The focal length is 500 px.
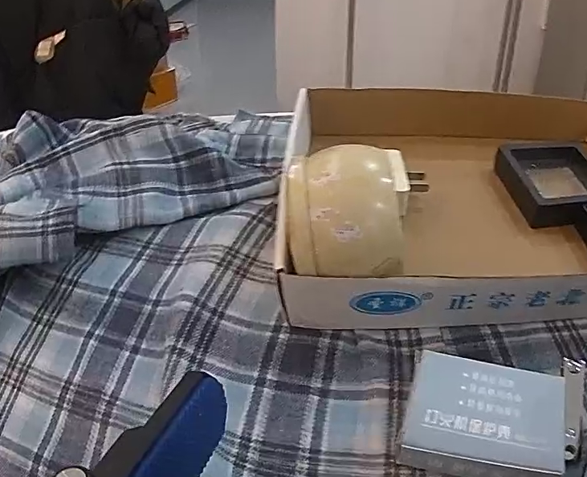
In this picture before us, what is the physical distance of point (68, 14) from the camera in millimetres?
1180

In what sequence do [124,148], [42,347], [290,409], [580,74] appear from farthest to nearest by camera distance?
[580,74]
[124,148]
[42,347]
[290,409]

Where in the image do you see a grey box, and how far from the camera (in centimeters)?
(486, 419), 16.8 centimeters

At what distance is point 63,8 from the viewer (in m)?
1.170

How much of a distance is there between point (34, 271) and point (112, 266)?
57mm

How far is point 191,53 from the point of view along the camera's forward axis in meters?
2.777

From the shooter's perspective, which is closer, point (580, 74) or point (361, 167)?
point (361, 167)

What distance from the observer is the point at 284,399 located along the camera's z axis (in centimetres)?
21.0

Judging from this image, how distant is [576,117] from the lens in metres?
0.333

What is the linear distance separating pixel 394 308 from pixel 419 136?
18.4 cm

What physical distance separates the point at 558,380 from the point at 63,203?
27.7 cm

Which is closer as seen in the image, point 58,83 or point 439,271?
point 439,271

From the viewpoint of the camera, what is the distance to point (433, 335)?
0.228 m

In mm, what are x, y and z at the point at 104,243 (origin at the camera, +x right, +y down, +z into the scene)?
(-123, 4, 301)

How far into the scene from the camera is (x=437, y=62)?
160.5 cm

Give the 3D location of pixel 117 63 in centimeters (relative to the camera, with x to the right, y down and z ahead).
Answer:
(-53.3, -48.6, 130.4)

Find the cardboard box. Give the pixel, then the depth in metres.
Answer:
(497, 304), 0.214 metres

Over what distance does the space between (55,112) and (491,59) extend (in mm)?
1445

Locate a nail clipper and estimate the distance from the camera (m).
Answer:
(572,400), 0.184 m

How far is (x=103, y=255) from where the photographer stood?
29.2 cm
